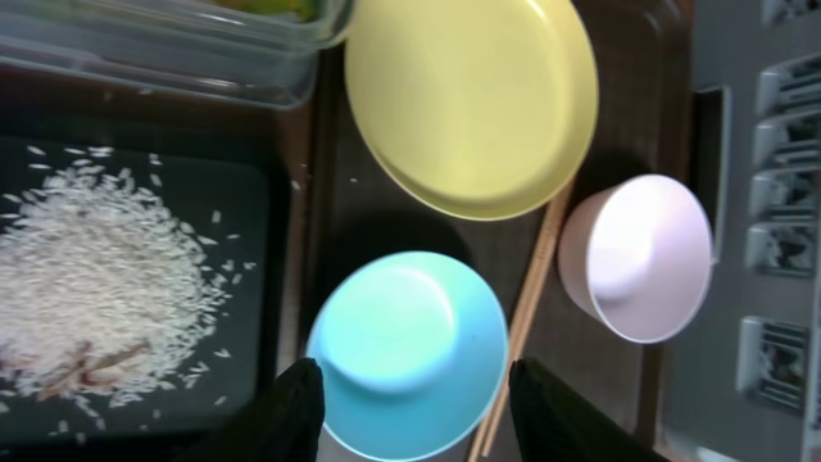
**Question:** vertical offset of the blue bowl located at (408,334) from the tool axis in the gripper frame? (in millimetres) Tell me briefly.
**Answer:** Shift 113 millimetres down.

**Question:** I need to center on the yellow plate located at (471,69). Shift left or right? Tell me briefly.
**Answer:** My answer: right.

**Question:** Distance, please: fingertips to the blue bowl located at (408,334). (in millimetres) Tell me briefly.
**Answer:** The gap is 189 millimetres.

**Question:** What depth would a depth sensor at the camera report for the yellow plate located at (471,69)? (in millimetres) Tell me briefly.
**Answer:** 287 millimetres from the camera.

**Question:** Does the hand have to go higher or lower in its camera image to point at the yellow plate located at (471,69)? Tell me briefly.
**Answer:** Move the hand up.

